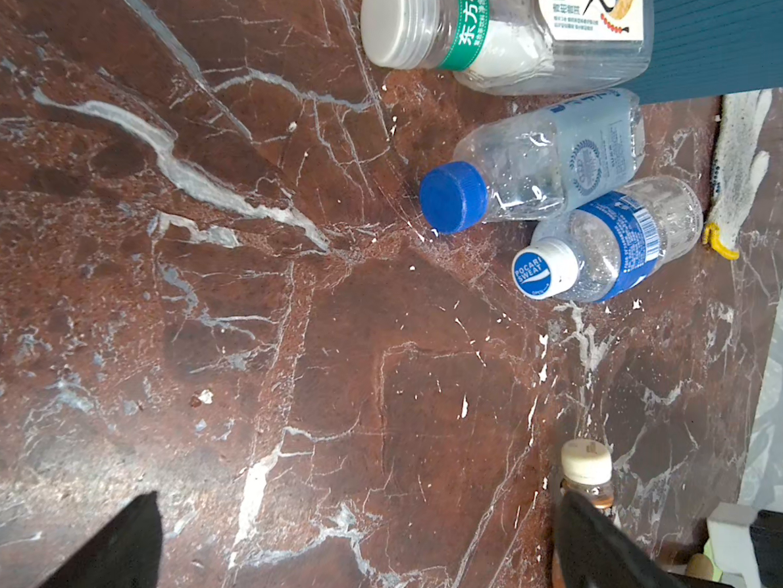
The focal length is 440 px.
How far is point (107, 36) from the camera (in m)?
0.163
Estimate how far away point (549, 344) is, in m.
0.331
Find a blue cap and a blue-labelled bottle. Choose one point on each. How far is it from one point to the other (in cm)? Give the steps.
Blue cap: pixel (454, 188), depth ~ 21.1 cm
Blue-labelled bottle: pixel (551, 158), depth ~ 22.6 cm
Difference in the image plane ~ 5.5 cm
Depth difference = 22.6 - 21.1 = 1.5 cm
Distance = sqrt(difference in the image plane**2 + depth difference**2) = sqrt(5.5**2 + 1.5**2) = 5.7 cm
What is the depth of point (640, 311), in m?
0.406
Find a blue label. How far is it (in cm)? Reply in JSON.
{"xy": [630, 221], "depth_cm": 26.4}
